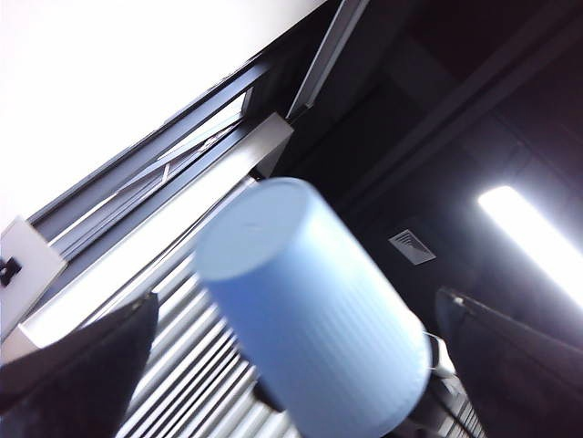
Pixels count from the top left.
Input: The point at (x=303, y=405) nearer to the lens than the point at (x=114, y=319)? Reply YES or NO.
Output: NO
Input: I need to know if the point at (x=315, y=237) is closer than 30 centimeters to the camera. Reply YES or NO.
Output: YES
Input: Depth to the point at (x=285, y=356), please.
Output: 18.4 centimeters
Input: Distance from camera to the point at (x=376, y=365): does it exceed 40 centimeters? Reply YES or NO.
Output: NO
Input: What's the distance to the point at (x=290, y=273) from the camera position?
Output: 17.5 centimeters
